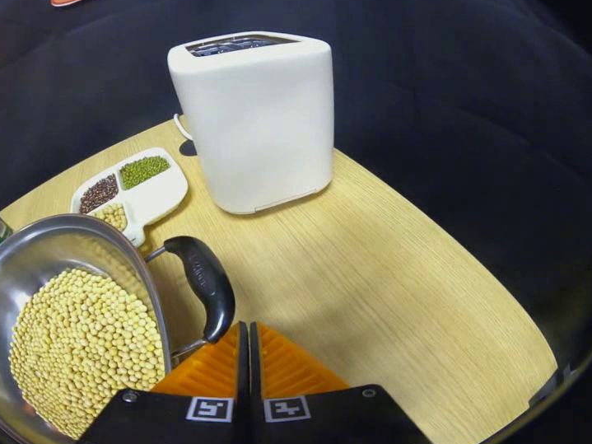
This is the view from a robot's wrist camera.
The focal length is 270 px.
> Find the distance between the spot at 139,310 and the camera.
~17.6 centimeters
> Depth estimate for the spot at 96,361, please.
~14.0 centimeters
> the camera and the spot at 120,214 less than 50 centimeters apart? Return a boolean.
True
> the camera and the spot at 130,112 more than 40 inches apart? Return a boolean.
False
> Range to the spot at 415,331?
~17.6 centimeters
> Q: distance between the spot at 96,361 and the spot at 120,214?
~17.7 centimeters
